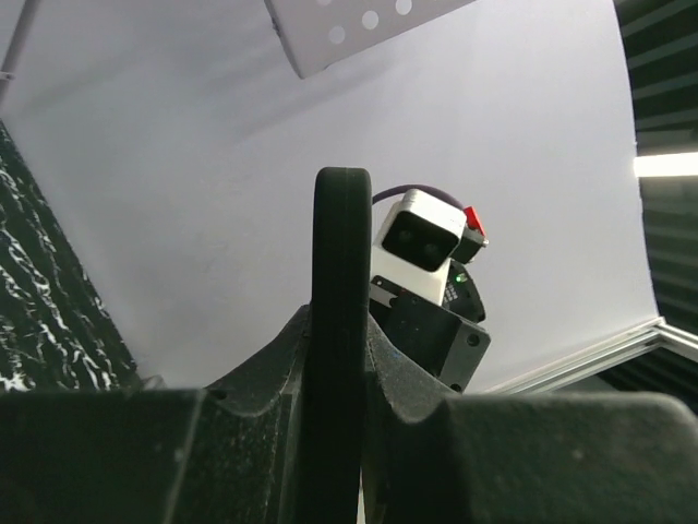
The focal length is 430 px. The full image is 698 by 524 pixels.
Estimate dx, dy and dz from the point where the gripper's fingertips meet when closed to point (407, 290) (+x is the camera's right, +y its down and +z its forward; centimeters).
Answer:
(4.4, -0.2, 12.1)

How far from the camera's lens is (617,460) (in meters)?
0.031

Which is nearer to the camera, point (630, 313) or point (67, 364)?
point (67, 364)

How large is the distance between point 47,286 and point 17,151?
234mm

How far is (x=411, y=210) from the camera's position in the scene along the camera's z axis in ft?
0.843

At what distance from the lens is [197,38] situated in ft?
2.161

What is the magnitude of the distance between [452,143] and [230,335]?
509 millimetres

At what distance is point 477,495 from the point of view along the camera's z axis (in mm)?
30

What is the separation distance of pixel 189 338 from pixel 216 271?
0.139 m

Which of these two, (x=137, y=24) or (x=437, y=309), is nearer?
(x=437, y=309)

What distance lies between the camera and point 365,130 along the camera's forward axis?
27.28 inches

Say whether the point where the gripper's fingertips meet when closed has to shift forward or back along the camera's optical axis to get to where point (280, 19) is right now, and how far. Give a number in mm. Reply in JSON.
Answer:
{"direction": "forward", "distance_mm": 345}

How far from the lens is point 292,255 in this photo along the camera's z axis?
2.430 feet

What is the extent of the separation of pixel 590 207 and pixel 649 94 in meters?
1.922

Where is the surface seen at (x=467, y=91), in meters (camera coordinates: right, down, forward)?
(0.203, -0.280, 0.683)

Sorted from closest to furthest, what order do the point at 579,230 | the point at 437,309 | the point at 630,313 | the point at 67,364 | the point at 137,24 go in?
the point at 437,309
the point at 67,364
the point at 137,24
the point at 579,230
the point at 630,313

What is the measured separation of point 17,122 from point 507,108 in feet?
2.574

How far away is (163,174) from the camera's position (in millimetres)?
697

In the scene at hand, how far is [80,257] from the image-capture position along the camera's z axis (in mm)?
703

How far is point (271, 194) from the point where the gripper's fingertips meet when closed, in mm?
591

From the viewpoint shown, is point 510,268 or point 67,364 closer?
point 67,364

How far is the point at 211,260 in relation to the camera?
734 mm

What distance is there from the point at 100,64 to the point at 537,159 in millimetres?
724

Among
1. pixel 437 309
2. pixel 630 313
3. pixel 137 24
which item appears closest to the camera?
pixel 437 309

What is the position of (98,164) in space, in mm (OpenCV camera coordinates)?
(-395, -165, 690)

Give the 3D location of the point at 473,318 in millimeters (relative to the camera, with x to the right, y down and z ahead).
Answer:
(106, 42, 339)

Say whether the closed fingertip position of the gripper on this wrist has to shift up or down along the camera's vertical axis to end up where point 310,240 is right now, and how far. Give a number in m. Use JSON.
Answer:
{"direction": "up", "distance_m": 0.061}
